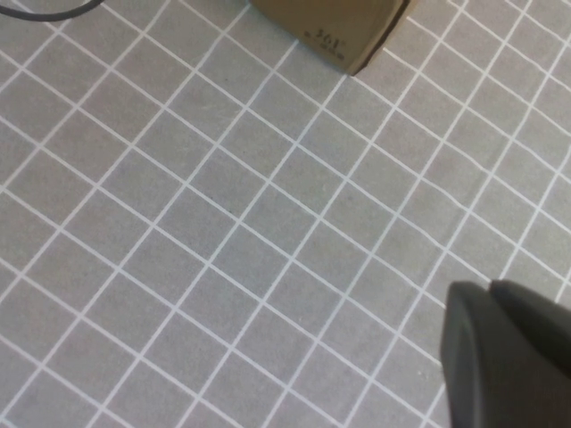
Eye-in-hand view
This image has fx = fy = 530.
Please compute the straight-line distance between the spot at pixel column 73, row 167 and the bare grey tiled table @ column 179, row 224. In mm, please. 84 mm
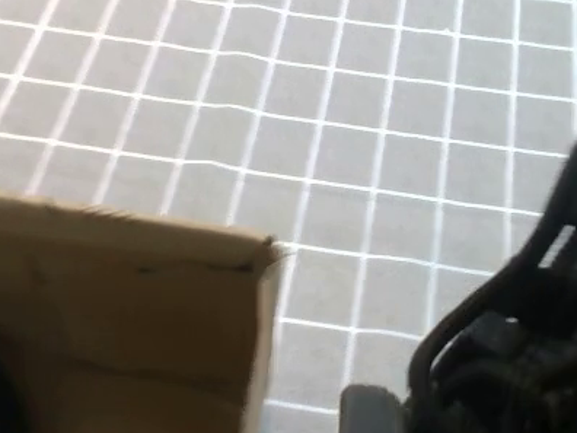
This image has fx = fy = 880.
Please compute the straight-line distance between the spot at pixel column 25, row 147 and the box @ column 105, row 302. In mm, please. 179 mm
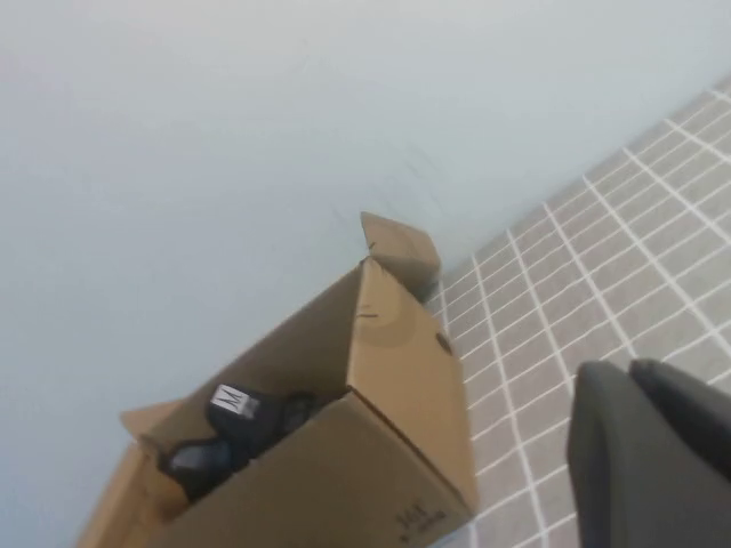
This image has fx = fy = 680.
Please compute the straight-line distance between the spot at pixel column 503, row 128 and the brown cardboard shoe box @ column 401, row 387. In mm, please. 371 mm
